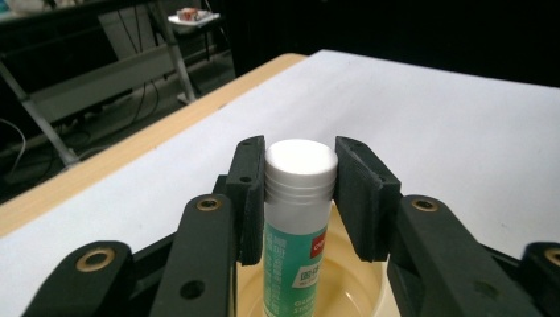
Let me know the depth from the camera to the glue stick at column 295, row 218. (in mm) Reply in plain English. The glue stick at column 295, row 218 lies at roughly 102 mm from the camera.
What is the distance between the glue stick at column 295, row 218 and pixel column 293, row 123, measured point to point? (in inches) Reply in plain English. From the glue stick at column 295, row 218 to pixel column 293, row 123 it is 11.9 in.
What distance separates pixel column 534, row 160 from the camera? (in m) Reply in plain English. The depth of pixel column 534, row 160 is 0.297 m.
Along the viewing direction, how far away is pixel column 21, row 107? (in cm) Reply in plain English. The camera is separated from pixel column 21, row 107 by 132.5 cm.
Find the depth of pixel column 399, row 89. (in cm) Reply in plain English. From the lens, pixel column 399, row 89 is about 43.7 cm away.
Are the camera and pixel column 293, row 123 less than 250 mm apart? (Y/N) N
